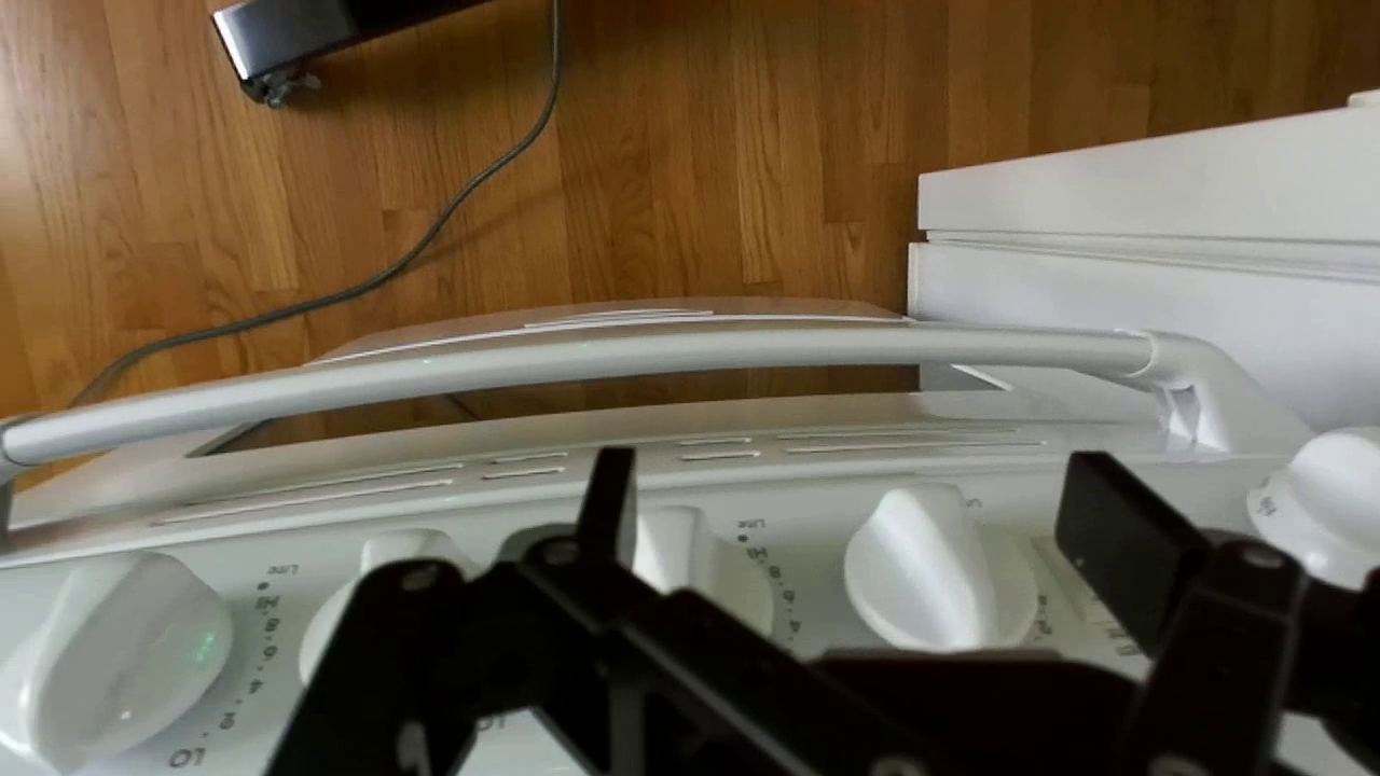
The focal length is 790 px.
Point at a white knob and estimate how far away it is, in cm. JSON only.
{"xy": [938, 566], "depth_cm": 20.3}
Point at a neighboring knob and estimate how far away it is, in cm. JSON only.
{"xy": [706, 571], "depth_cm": 20.5}
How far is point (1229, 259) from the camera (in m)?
0.52
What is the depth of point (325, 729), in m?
0.08
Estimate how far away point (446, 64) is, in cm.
99.9
